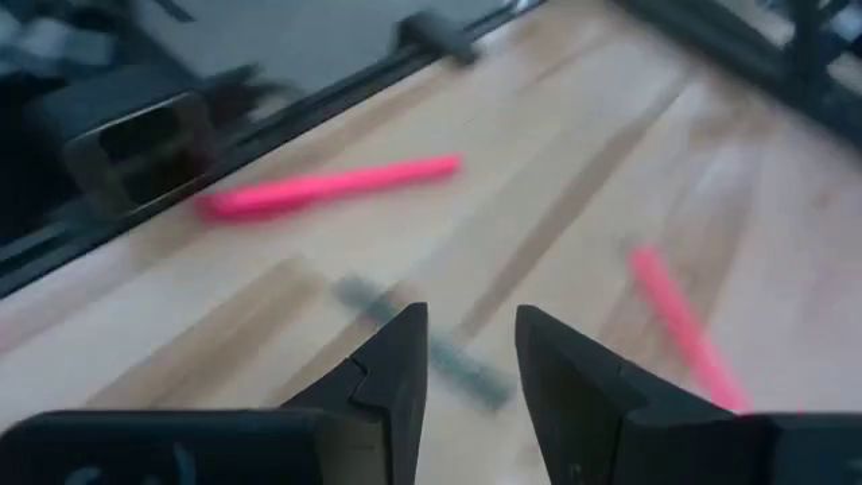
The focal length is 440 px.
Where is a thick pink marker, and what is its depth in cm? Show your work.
Position in the image: (288, 194)
Edge pixels: (203, 210), (459, 161)
Size in pixels = √((459 - 203)² + (210 - 161)²) = 261 px
True size ≈ 13.4 cm
Distance from the camera = focal length × true size / size in pixels = 440 × 13.4 / 261 = 22.6 cm
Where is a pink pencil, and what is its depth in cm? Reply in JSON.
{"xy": [653, 278], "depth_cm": 24.2}
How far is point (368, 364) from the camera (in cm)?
7.2
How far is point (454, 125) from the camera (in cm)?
27.5
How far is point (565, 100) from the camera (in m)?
0.317
